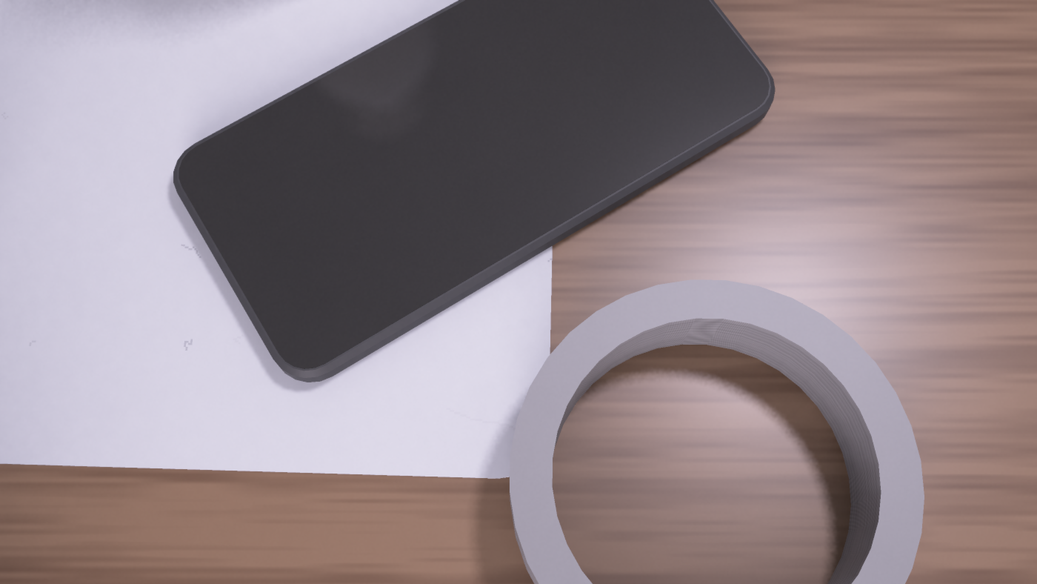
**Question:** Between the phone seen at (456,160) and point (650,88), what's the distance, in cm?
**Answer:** 5.7

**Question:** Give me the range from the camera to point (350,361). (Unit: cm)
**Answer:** 28.2

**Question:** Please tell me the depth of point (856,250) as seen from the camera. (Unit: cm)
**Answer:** 29.7

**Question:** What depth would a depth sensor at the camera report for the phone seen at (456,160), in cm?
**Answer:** 29.5

